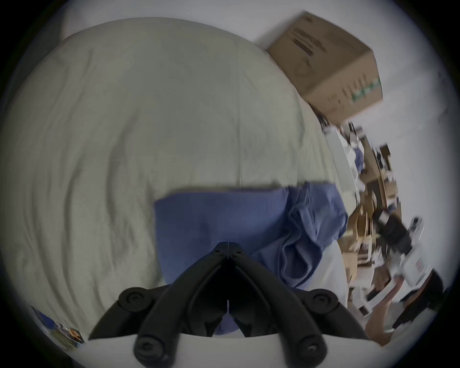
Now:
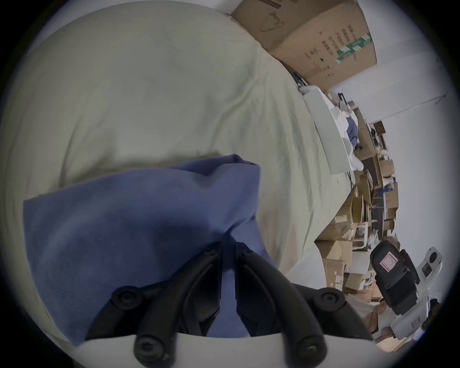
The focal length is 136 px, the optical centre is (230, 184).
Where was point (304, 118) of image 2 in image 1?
[327, 154]
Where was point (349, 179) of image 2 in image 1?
[355, 197]
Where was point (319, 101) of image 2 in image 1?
[336, 140]
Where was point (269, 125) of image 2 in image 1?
[313, 163]
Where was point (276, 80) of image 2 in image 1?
[311, 126]
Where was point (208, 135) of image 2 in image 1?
[295, 169]
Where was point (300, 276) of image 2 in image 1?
[328, 251]
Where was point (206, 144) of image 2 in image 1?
[295, 173]
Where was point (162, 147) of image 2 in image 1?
[283, 173]
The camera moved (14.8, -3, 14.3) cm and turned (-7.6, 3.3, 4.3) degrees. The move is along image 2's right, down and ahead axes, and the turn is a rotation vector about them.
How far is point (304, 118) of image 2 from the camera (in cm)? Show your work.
Same point in image 1: (327, 154)
Lens distortion: too large to triangulate
Depth ≈ 29.2 cm
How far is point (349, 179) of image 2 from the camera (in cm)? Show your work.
Same point in image 1: (355, 197)
Lens distortion: too large to triangulate
Depth ≈ 45.0 cm
